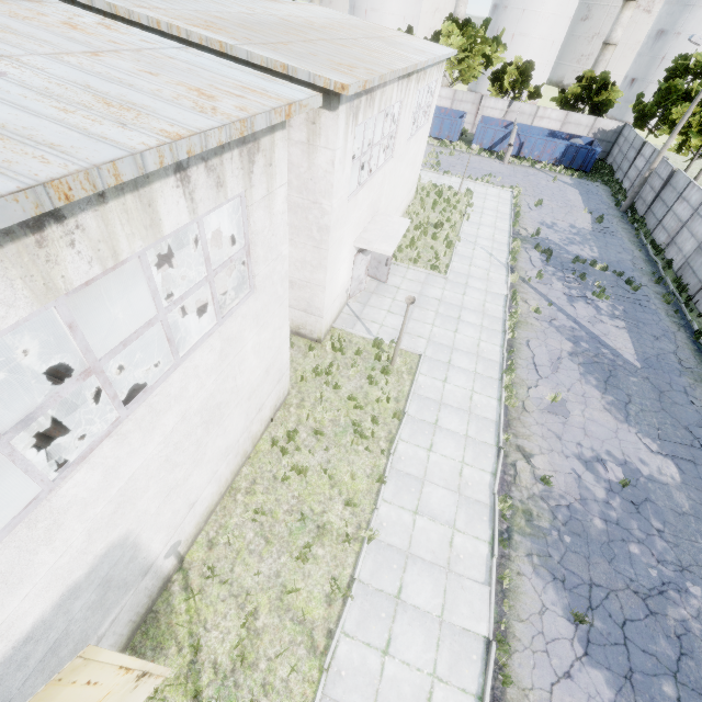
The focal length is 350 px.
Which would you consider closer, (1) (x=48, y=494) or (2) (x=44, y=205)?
(2) (x=44, y=205)

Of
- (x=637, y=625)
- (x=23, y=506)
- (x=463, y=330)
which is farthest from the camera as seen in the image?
(x=463, y=330)

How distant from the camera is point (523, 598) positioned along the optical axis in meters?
8.19

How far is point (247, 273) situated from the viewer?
22.3 feet

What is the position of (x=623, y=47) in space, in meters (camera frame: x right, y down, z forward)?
(60.28, -67.07, 77.62)

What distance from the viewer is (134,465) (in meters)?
5.27

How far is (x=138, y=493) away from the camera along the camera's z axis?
559 centimetres

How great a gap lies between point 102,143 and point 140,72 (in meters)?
2.61

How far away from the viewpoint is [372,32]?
52.2 feet

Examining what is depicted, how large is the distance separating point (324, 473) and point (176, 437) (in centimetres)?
467

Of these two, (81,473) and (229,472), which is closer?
(81,473)

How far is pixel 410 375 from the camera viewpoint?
41.9 ft

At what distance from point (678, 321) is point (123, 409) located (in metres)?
23.1

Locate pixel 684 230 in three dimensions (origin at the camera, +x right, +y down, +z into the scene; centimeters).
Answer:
(2056, -739, 2161)

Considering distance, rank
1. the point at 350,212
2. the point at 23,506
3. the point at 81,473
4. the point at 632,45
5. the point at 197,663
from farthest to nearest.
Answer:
the point at 632,45 > the point at 350,212 > the point at 197,663 > the point at 81,473 > the point at 23,506

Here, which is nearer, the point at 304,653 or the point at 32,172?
the point at 32,172

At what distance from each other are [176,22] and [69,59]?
4729 mm

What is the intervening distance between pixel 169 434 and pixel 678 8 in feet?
277

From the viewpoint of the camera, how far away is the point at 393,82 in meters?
11.4

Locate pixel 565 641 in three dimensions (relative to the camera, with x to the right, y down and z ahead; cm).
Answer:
(471, 637, 770)

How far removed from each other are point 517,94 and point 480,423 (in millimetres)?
45460

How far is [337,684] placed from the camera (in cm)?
679

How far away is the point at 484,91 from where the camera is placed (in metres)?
62.4
